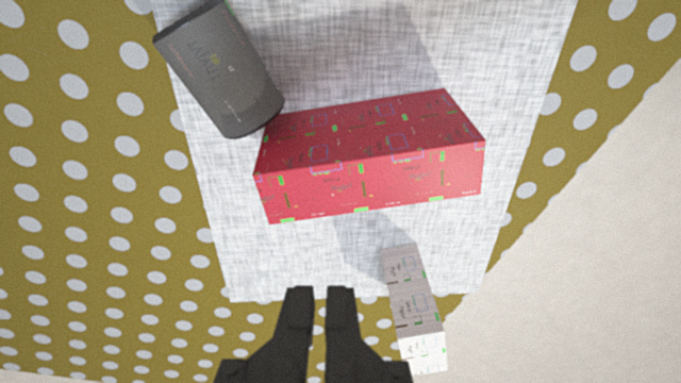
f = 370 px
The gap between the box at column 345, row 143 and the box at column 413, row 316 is 17.4 cm.
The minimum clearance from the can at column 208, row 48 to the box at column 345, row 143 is 1.3 cm.
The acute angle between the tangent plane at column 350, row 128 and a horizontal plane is 90 degrees.
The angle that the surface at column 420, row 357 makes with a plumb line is 90 degrees.
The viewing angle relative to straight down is 36 degrees.
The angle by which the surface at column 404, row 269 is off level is 90 degrees.
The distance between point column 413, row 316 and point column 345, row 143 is 24.1 cm.
